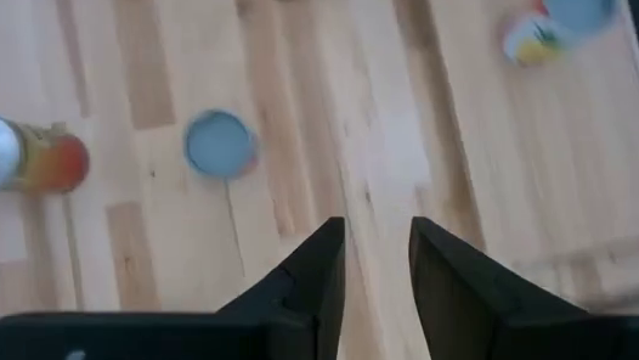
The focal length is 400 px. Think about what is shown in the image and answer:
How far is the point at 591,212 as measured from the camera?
15.46 inches

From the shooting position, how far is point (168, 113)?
0.439 meters

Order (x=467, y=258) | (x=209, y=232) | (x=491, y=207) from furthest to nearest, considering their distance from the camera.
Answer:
(x=209, y=232) > (x=491, y=207) > (x=467, y=258)

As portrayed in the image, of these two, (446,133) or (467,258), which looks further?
(446,133)

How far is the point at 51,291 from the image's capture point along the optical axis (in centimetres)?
43.0

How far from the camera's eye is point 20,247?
0.434 m

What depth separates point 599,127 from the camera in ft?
1.306

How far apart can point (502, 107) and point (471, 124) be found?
3.7cm

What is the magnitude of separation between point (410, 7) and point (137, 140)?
33.5 centimetres

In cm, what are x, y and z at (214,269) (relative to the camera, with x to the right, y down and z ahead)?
(-11.0, 9.4, 42.8)

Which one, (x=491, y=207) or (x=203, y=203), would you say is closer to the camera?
(x=491, y=207)

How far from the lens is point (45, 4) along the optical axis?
1.477 feet

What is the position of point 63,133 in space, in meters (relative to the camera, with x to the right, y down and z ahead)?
(-0.274, -0.050, 0.438)

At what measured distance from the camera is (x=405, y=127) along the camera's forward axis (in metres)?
0.434

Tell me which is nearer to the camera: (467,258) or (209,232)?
(467,258)

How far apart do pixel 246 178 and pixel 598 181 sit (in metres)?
0.369

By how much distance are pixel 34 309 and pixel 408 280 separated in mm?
391

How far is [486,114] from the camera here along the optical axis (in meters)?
0.399

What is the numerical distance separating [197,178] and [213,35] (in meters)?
0.159

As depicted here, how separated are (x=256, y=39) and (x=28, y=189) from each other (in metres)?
0.264

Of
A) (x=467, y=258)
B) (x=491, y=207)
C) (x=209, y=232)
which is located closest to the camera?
(x=467, y=258)

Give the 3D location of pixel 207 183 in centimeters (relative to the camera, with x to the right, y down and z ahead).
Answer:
(-12.0, 0.3, 43.4)

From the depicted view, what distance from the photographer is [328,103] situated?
1.433 ft
